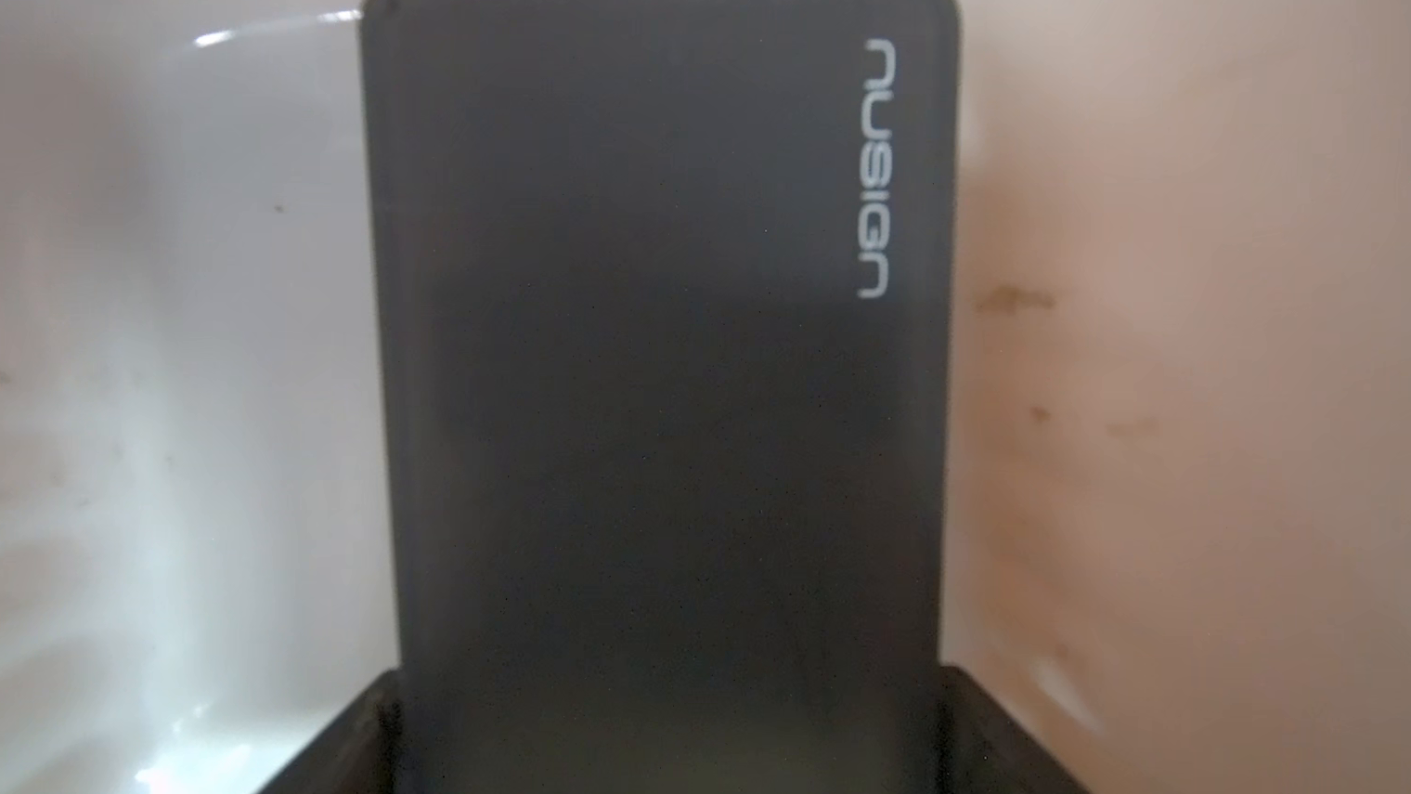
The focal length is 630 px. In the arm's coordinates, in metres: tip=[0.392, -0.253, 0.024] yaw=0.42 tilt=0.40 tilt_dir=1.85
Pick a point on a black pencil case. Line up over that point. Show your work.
Black pencil case: pixel (656, 377)
Going straight down, the gripper lands at: (668, 701)
Offset right in the image ≈ -0.002 m
Offset up in the image ≈ 0.049 m
Image right, in the arm's axes = (cos(yaw), sin(yaw)) = (cos(0.42), sin(0.42)) = (0.913, 0.408)
Image up, in the arm's axes = (-sin(yaw), cos(yaw)) = (-0.408, 0.913)
Move = offset right × image right + offset up × image up = -0.002 × (0.913, 0.408) + 0.049 × (-0.408, 0.913) = (-0.022, 0.044) m
New position = tip + move = (0.392, -0.253) + (-0.022, 0.044) = (0.370, -0.209) m
Distance to move = √((-0.022)² + 0.044²) = 0.049 m
Lined up before moving (within 0.02 m)? 0.049 ≥ 0.02, so no
